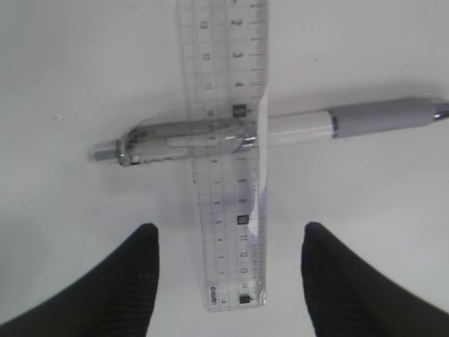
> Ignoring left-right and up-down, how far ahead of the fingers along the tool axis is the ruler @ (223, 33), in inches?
Roughly 1.0 in ahead of the tips.
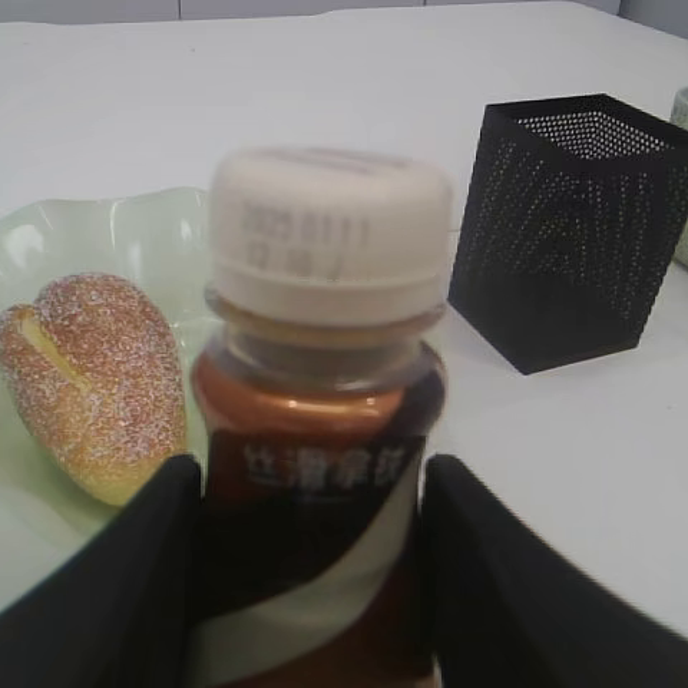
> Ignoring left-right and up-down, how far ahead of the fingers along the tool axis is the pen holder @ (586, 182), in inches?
Roughly 7.3 in ahead of the tips.
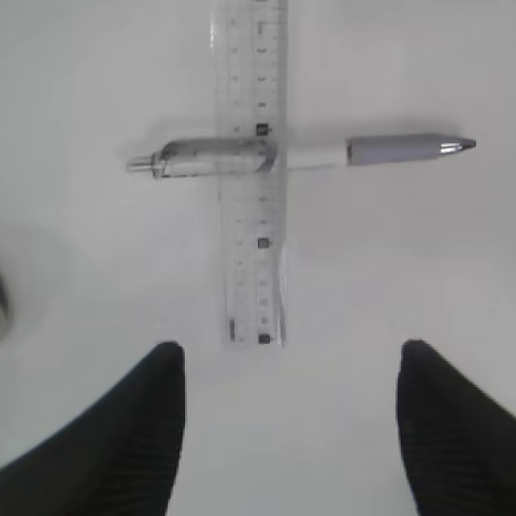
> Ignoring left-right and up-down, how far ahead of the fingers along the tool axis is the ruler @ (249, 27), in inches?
Roughly 5.1 in ahead of the tips.
